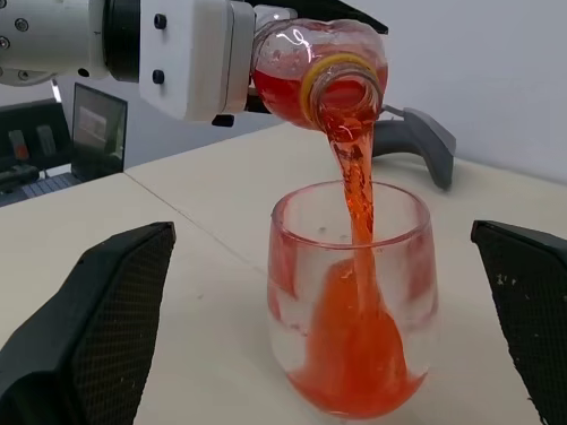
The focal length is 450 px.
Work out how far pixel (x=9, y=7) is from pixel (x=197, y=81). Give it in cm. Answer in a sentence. Measured point to point, pixel (x=9, y=7) and pixel (x=197, y=81) are 10.4 cm apart.
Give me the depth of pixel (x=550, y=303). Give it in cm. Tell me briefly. The camera's distance to pixel (x=550, y=303) comes out to 7.5 cm.
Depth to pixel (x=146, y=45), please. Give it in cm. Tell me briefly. The camera is separated from pixel (x=146, y=45) by 19.3 cm.
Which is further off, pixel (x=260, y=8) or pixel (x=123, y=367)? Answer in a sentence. Of the pair pixel (x=260, y=8) and pixel (x=123, y=367), the one farther out is pixel (x=260, y=8).
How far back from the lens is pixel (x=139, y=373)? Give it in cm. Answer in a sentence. From where the picture was taken, pixel (x=139, y=373) is about 7.8 cm away.
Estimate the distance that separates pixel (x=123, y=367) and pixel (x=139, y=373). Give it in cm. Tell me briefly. Going straight from pixel (x=123, y=367) to pixel (x=139, y=373) covers 0.7 cm.
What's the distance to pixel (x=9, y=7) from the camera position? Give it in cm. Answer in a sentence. Seen from the camera, pixel (x=9, y=7) lies at a depth of 20.2 cm.
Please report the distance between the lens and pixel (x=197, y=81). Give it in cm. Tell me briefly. The depth at pixel (x=197, y=81) is 18.2 cm.
